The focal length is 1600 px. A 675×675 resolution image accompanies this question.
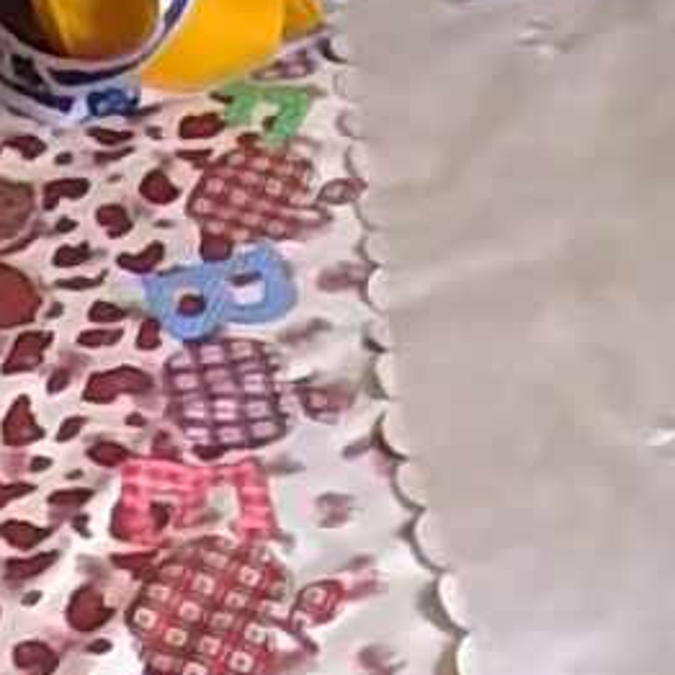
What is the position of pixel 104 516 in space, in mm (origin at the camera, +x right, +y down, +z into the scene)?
(-104, 81, 742)

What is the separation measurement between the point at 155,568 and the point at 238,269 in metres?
0.208

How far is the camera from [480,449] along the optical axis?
768mm

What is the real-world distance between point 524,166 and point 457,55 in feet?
0.353

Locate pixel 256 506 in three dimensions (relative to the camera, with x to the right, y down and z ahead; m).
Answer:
(-0.037, 0.078, 0.749)

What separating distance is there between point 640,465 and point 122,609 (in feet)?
0.831

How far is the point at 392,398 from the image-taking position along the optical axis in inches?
31.28

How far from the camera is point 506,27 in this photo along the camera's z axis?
1.028 metres

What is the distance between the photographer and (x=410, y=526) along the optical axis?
73.4 cm

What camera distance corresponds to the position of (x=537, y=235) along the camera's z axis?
89.9 cm

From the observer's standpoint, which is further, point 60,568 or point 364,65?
point 364,65

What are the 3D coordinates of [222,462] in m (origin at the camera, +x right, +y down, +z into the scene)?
(-0.054, 0.059, 0.770)

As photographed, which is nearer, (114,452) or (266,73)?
(114,452)

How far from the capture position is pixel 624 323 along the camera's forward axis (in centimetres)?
83.4

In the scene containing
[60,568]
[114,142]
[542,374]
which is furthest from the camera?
[114,142]

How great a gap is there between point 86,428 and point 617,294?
0.937 feet

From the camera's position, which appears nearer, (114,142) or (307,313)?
(307,313)

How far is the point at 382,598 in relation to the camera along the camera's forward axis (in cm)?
70.6

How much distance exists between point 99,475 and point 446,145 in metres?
0.313

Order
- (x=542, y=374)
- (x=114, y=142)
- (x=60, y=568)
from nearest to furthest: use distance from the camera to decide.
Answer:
1. (x=60, y=568)
2. (x=542, y=374)
3. (x=114, y=142)

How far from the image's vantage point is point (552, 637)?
0.684 m

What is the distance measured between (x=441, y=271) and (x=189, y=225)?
0.461ft

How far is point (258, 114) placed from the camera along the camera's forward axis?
0.948m
